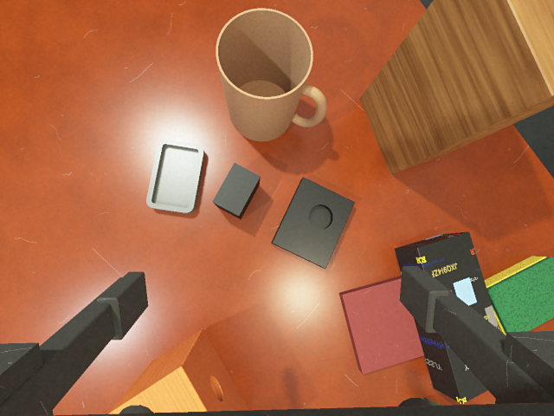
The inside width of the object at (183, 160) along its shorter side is 4.1 cm.
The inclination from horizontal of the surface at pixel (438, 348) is 79 deg.
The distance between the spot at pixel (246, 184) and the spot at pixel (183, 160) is 9.0 cm.
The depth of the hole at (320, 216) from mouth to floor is 0.9 cm.
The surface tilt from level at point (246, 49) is 89 deg.
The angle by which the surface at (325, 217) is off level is 1 deg.
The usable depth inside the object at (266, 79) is 10.5 cm.
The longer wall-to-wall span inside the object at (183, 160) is 6.8 cm.
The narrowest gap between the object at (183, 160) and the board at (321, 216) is 9.5 cm.
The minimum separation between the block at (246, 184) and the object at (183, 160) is 2.4 cm.
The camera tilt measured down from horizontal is 82 deg.
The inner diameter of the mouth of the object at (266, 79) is 7.8 cm.
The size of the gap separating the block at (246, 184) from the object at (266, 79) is 4.3 cm.
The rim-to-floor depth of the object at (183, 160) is 0.8 cm.
